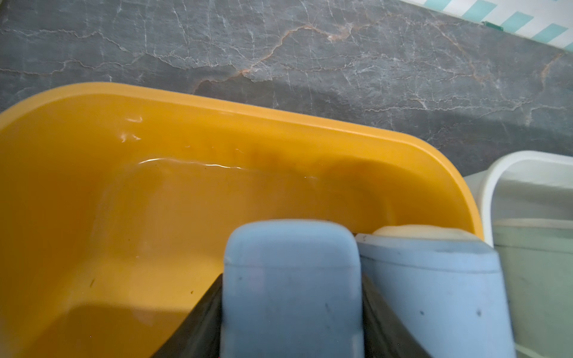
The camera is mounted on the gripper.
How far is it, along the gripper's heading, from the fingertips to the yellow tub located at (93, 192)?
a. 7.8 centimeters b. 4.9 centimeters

b.

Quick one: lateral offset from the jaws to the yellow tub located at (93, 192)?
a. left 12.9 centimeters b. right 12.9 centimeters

a.

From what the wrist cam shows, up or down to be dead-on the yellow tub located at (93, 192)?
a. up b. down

a.

